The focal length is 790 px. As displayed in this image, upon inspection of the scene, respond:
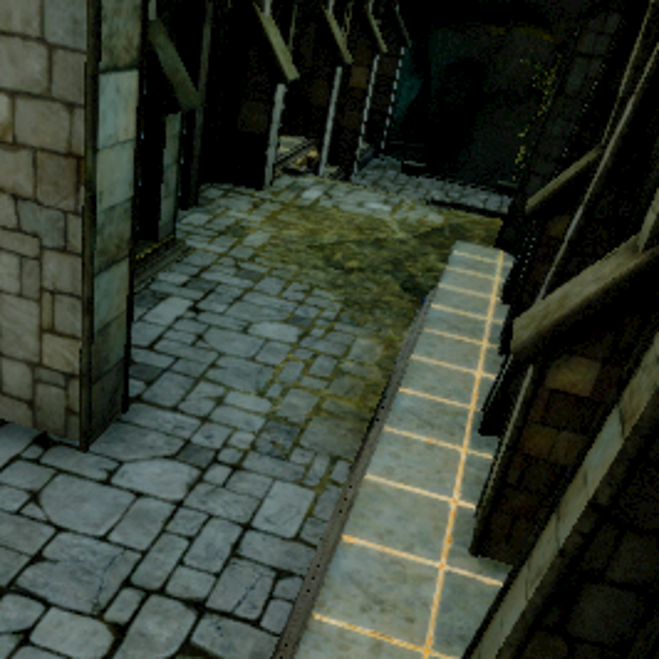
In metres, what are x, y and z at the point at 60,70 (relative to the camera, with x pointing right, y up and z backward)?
(-2.26, 2.09, -6.92)

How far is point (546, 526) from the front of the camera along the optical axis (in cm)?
458

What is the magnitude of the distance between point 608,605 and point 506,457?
271 cm

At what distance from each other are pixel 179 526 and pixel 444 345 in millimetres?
5665

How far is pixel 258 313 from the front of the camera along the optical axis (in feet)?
40.6

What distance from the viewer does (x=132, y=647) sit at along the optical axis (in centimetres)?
568

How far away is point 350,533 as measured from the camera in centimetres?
708

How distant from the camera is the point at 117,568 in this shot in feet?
21.2

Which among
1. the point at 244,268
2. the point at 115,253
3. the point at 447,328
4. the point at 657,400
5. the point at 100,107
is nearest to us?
the point at 657,400

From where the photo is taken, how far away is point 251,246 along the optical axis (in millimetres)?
15364

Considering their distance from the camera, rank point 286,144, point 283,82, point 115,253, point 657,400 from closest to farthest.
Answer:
point 657,400 < point 115,253 < point 283,82 < point 286,144

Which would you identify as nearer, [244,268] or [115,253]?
[115,253]

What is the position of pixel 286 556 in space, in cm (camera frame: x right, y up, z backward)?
(-40, -212, -708)

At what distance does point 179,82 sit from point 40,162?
6.40m

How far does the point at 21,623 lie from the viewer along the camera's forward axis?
18.7 ft

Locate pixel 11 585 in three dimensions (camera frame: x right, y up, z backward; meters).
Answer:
(-2.60, -2.10, -6.04)

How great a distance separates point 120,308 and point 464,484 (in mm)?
4016

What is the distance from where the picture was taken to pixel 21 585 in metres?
6.06

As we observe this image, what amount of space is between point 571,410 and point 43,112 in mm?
5089

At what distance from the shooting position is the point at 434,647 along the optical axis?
5.91m

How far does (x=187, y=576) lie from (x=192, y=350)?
4627 mm

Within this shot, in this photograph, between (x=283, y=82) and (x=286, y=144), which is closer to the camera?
(x=283, y=82)

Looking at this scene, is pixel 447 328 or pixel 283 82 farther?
pixel 283 82
